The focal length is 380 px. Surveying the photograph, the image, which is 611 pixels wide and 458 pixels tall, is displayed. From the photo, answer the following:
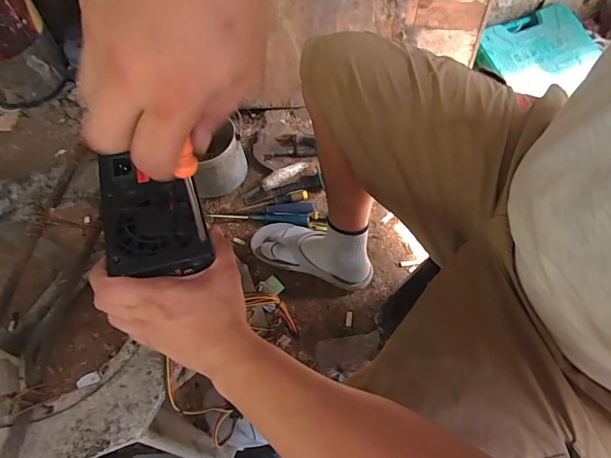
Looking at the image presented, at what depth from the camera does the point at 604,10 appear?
133.0 centimetres

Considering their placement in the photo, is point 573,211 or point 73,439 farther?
point 73,439

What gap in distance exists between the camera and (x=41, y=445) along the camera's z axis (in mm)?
383

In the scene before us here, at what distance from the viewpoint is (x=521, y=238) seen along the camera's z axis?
1.054 ft

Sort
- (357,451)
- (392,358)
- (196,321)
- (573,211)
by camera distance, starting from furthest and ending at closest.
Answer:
(392,358)
(196,321)
(573,211)
(357,451)

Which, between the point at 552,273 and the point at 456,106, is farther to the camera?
the point at 456,106

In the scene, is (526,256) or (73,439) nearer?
(526,256)

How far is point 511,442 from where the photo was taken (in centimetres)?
27.9

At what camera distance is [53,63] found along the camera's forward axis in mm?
1093

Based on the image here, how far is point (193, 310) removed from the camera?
0.31m

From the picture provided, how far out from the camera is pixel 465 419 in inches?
11.61

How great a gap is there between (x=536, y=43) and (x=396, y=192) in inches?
35.88

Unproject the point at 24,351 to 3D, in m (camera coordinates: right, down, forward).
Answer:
(-0.539, 0.235, 0.730)

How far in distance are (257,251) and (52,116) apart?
0.77 meters

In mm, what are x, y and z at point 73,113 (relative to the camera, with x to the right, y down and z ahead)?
(-682, -339, 1119)

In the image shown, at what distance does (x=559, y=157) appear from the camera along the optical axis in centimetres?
27.5

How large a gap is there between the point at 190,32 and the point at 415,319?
317 mm

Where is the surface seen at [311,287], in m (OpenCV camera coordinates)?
(0.013, 0.129, 0.844)

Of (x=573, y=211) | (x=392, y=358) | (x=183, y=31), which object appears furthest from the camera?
(x=392, y=358)

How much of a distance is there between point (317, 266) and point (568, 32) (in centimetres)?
98.9

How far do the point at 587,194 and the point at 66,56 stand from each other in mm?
1345

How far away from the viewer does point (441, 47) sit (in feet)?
3.14

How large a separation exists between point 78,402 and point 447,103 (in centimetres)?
51.6
